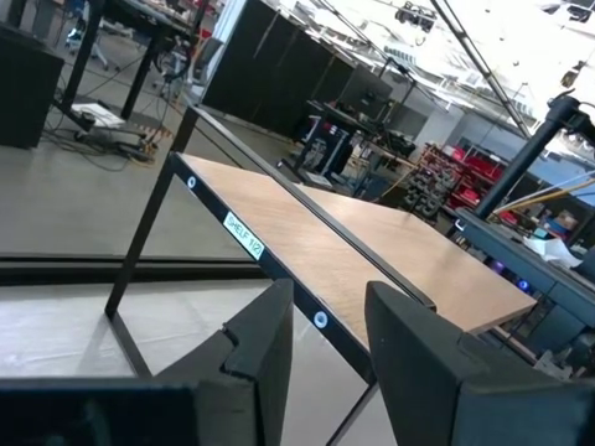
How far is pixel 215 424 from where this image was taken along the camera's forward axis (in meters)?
0.038

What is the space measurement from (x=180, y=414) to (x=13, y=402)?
0.049ft

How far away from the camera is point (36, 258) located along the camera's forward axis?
0.330 m

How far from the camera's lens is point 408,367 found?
7.6 cm

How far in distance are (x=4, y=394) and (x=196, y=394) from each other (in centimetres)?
1.7

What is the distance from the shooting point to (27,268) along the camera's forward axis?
31.9 cm

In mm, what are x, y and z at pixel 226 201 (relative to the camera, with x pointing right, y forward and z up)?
(-44, 247, 13)

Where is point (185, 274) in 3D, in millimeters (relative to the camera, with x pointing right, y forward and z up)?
(-125, 445, -57)

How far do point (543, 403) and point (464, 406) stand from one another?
17 millimetres

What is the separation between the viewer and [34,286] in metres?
0.321

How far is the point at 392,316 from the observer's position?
84 mm

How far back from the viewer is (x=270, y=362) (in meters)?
0.067

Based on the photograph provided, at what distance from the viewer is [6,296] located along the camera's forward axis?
0.981 feet
